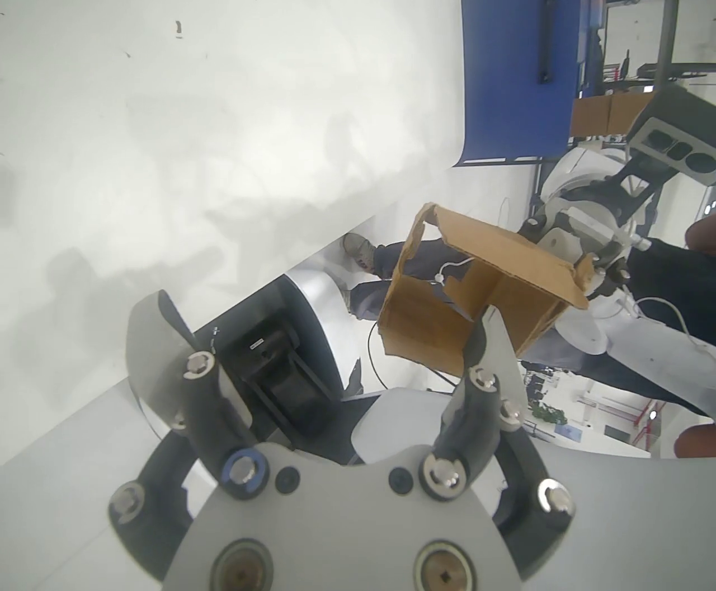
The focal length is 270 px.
| estimated 3D distance, the spot at (233, 13) to the spot at (290, 42) | 56 millimeters |
| the spot at (307, 27)/the spot at (506, 94) closer to camera | the spot at (307, 27) |
| nearest pick (the spot at (371, 46), the spot at (145, 206)) | the spot at (145, 206) |
| distance to the spot at (290, 42) minus distance to the spot at (233, 13) | 40 millimeters |
| the spot at (303, 3) distance to camera | 235 millimeters |
| the spot at (371, 46) distance from the spot at (307, 27) | 102 millimeters |
| real distance the spot at (506, 94) to the spot at (303, 3) | 461 millimeters |
